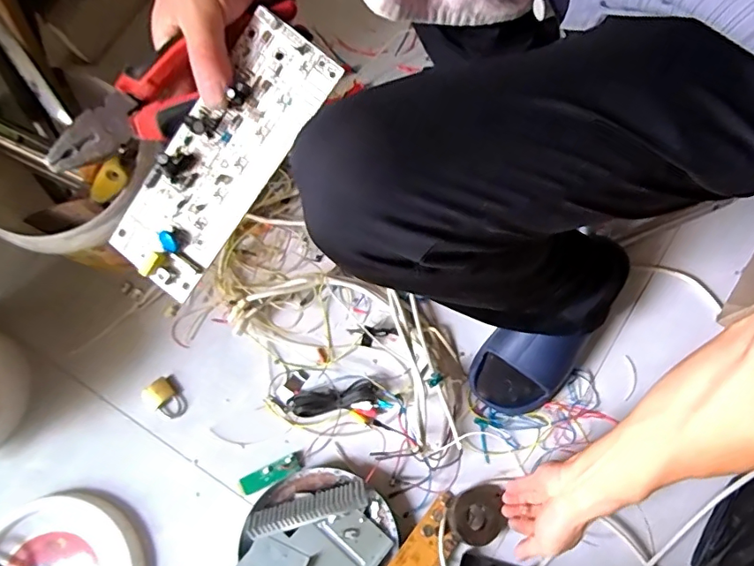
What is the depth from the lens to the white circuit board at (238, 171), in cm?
33.4
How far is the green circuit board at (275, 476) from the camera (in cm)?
66.9
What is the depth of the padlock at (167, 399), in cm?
70.2
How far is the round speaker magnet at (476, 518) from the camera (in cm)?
64.4
